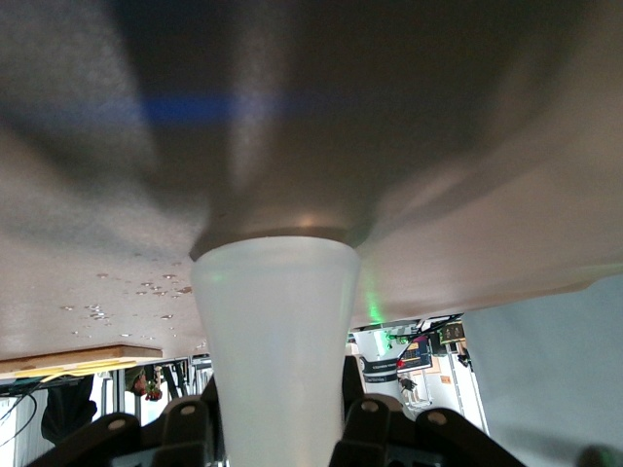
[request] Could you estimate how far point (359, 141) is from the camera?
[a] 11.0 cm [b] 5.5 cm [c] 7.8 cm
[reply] c
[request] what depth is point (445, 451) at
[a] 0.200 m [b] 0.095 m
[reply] b
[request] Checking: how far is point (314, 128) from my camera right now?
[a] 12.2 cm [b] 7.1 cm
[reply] b
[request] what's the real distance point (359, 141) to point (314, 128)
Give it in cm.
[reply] 1.1 cm
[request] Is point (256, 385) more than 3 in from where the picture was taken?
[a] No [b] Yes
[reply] b
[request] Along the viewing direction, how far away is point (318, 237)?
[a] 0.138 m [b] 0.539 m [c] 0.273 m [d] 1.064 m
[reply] a
